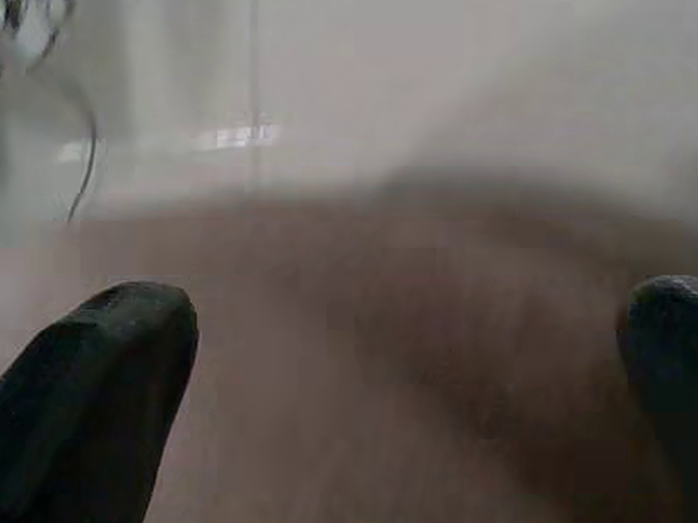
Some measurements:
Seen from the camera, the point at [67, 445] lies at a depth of 6.5cm.
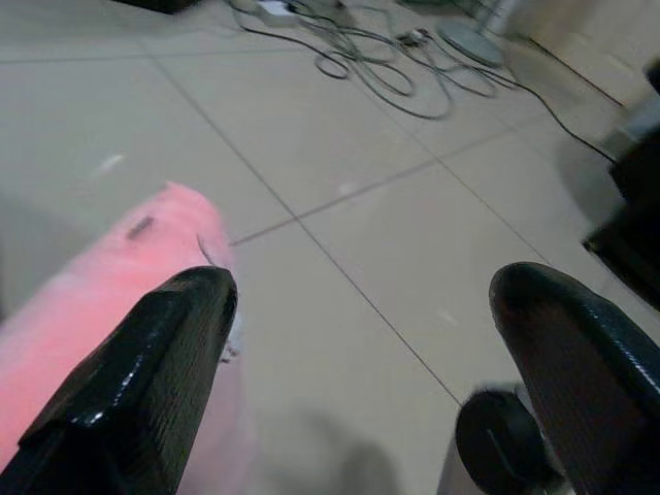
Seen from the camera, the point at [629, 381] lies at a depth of 6.0cm.
